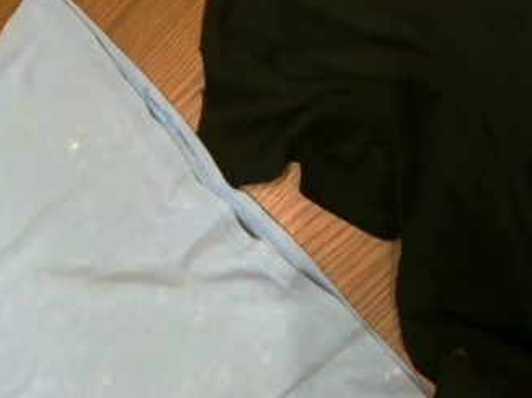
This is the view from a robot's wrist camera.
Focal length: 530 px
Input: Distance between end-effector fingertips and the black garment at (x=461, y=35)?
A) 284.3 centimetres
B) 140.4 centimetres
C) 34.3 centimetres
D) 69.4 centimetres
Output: C) 34.3 centimetres
